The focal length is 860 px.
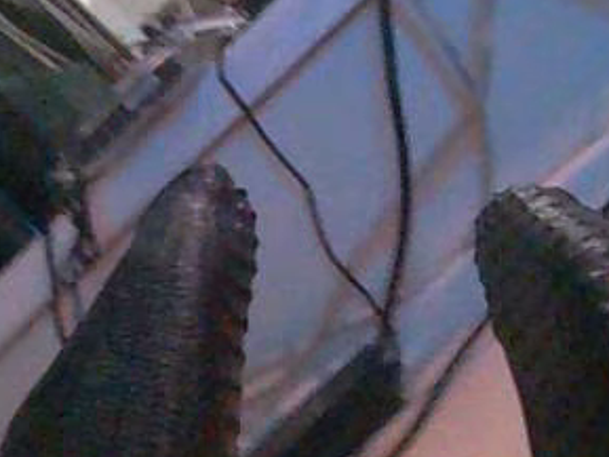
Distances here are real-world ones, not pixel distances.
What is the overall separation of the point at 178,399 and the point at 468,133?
0.478 metres

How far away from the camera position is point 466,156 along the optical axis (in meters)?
0.532

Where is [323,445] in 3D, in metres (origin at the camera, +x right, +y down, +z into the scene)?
(0.011, 0.134, 0.537)

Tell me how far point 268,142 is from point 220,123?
33 millimetres

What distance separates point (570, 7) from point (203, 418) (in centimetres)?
47.9

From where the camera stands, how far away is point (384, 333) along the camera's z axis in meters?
0.553

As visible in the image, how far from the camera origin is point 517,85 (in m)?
0.514

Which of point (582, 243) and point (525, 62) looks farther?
point (525, 62)

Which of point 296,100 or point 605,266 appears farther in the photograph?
point 296,100

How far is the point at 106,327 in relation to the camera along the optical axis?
0.241 feet

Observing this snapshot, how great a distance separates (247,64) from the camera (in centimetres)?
51.9

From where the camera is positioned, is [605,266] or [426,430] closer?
[605,266]

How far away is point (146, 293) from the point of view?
77mm

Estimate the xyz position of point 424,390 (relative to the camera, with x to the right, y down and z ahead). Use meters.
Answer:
(0.073, 0.099, 0.530)

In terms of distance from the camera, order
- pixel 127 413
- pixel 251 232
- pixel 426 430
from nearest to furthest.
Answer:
pixel 127 413
pixel 251 232
pixel 426 430

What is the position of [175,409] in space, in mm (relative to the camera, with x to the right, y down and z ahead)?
(-10, 14, 67)

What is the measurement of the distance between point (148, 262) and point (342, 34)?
0.446 meters

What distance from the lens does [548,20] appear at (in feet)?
1.633

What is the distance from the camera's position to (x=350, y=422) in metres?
0.536

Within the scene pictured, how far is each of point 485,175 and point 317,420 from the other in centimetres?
18.6

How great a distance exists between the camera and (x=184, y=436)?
0.215ft

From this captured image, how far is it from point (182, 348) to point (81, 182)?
1.537 feet

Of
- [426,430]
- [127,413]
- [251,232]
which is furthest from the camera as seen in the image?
[426,430]
